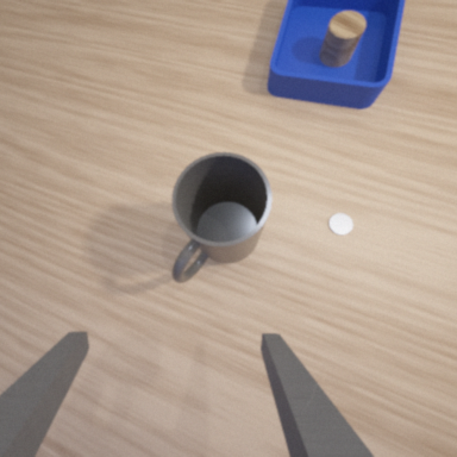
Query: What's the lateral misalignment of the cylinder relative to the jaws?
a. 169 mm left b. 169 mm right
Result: b.
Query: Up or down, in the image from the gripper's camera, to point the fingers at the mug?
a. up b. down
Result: a.
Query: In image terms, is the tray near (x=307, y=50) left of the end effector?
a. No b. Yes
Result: a.
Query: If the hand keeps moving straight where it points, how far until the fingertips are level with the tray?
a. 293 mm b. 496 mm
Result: a.
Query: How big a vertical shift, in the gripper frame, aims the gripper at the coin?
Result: 3 mm up
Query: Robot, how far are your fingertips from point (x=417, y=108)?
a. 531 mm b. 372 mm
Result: b.
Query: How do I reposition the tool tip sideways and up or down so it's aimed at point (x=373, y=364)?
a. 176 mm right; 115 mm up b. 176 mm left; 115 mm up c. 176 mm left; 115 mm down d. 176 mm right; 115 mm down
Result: d.
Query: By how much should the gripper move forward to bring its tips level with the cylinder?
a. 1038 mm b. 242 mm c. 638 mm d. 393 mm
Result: b.
